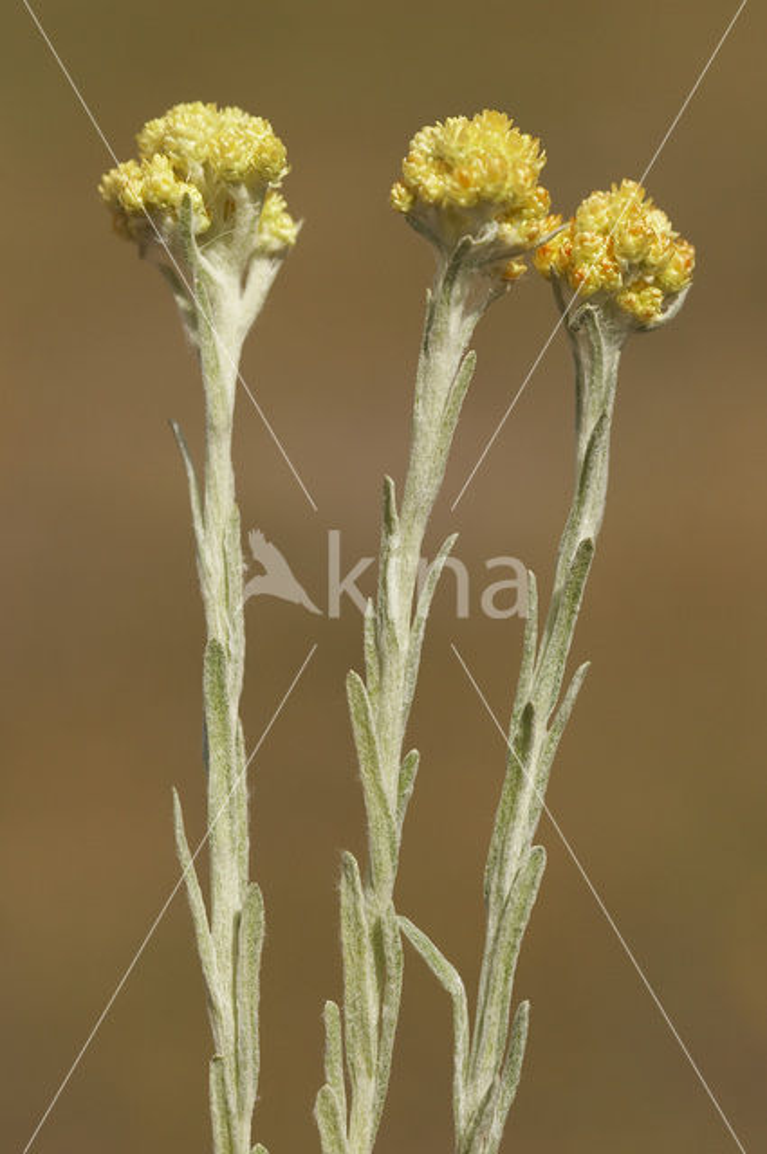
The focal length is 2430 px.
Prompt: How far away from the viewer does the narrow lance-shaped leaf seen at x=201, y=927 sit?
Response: ~25.7 cm

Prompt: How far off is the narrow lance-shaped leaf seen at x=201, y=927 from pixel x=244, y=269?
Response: ~7.2 cm

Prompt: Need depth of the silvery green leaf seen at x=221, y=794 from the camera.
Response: ~25.6 cm

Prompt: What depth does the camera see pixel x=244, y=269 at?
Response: ~26.8 cm

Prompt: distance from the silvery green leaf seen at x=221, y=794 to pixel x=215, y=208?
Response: ~6.3 cm

